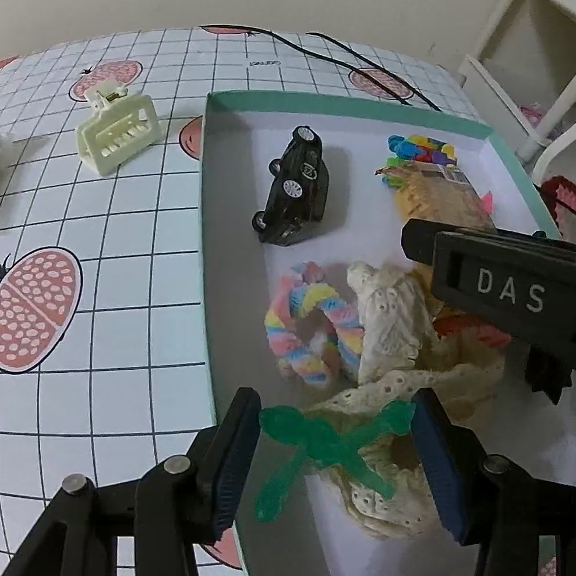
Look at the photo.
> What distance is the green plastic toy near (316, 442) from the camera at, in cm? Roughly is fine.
around 12 cm
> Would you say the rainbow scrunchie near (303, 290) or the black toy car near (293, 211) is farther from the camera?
the black toy car
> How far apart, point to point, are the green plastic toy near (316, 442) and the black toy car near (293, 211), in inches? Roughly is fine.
around 4 in
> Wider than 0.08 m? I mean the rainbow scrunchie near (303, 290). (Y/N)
N
